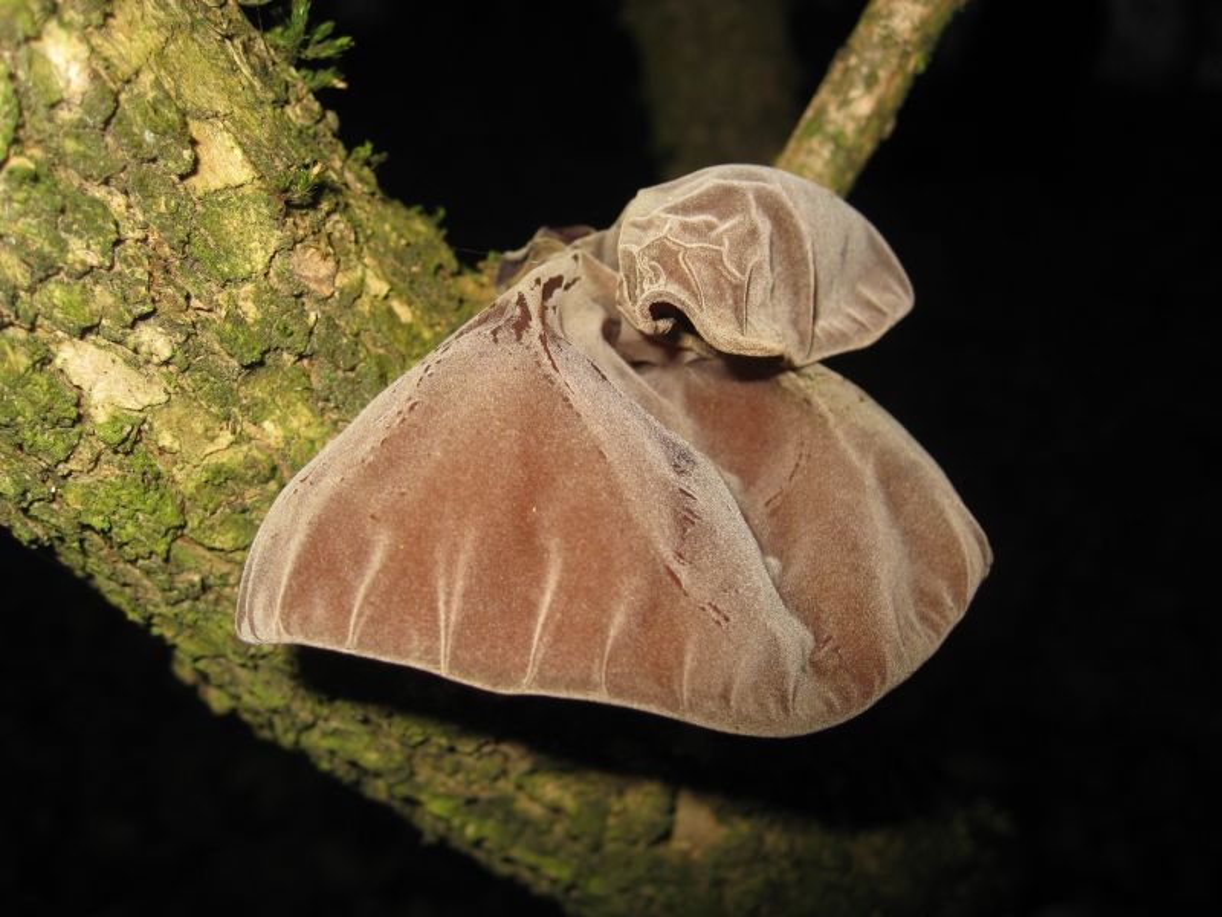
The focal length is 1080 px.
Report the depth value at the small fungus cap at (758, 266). About 3.9 inches.
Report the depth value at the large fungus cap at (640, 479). About 3.5 inches.
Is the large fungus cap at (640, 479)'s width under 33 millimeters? nope
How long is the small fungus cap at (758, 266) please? Around 1.1 inches long.
